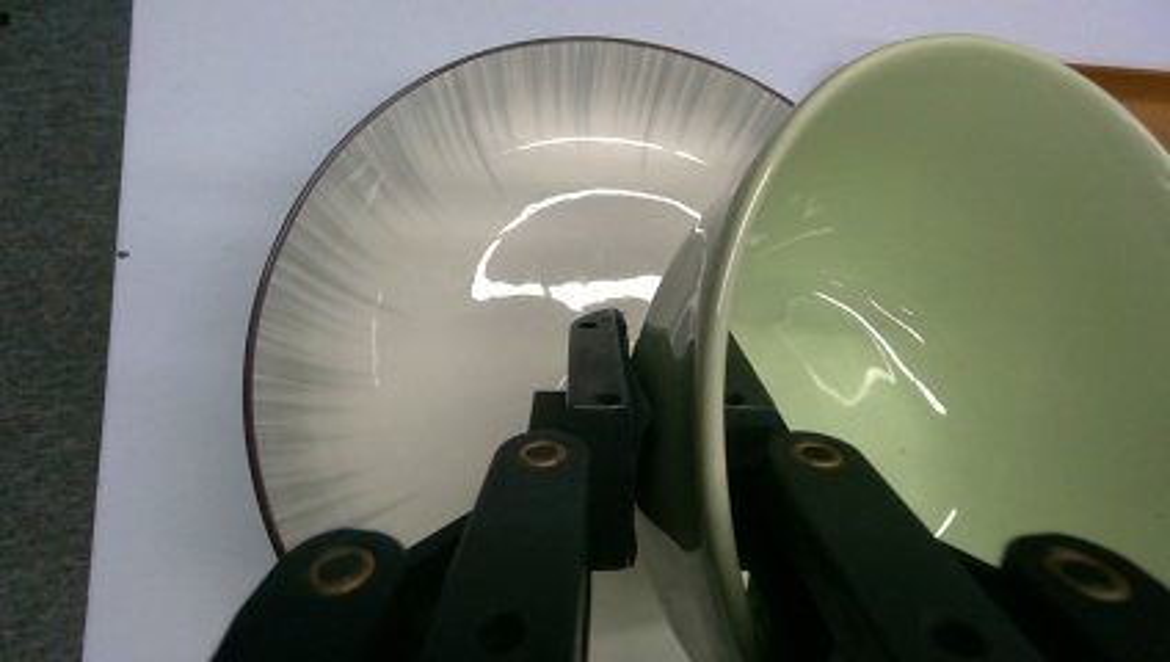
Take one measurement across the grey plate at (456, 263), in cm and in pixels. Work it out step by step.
True size ~ 14.8 cm
Edge pixels: (257, 483), (658, 50)
Size in the image = sqrt((658 - 257)**2 + (483 - 50)**2) = 590 px
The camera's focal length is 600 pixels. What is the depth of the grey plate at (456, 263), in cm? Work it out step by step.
Distance = focal length * true size / size in the image = 600 * 14.8 / 590 = 15.1 cm
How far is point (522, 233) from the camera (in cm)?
16.8
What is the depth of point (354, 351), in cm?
14.4
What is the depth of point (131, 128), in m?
0.157
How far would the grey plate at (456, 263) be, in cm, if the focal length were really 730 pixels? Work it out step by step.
Distance = focal length * true size / size in the image = 730 * 14.8 / 590 = 18.3 cm
